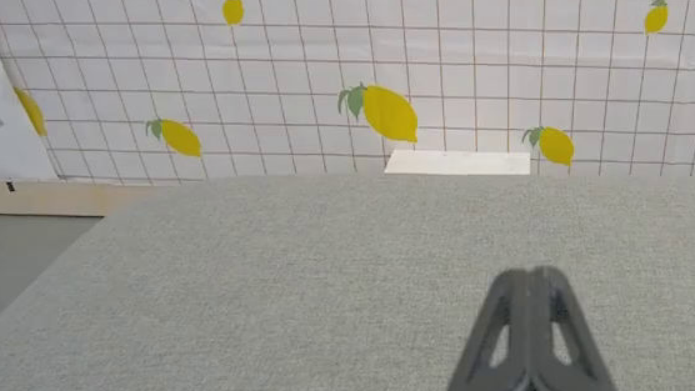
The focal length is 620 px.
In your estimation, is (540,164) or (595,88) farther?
(540,164)

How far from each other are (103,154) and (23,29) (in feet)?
0.69

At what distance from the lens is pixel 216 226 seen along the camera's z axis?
1.412 ft

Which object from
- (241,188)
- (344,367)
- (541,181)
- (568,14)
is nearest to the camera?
(344,367)

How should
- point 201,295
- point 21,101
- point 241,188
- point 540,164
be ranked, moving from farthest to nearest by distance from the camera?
point 21,101 > point 540,164 > point 241,188 > point 201,295

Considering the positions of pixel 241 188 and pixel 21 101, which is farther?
pixel 21 101

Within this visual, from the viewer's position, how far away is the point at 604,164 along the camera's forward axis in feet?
2.97

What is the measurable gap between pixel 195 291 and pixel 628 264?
239mm

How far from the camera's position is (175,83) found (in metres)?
1.03

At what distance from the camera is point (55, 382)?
0.32 m

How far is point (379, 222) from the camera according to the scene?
0.39 m

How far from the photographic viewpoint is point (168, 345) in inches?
12.81

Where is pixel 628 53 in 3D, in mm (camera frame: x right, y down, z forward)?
(395, -209, 822)

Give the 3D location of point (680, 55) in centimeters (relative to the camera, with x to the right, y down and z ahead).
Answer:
(46.8, -20.6, 80.2)

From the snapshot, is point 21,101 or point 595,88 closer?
point 595,88

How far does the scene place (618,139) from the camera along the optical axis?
34.90 inches

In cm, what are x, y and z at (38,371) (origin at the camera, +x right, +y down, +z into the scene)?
(-14.8, 8.7, 33.3)

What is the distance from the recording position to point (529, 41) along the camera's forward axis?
0.85 m

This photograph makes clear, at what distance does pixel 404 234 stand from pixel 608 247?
123mm

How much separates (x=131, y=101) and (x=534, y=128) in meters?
0.63

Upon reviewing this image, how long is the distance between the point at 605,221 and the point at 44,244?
106.8cm

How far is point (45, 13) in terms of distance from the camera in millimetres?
1025

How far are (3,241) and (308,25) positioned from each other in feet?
2.26
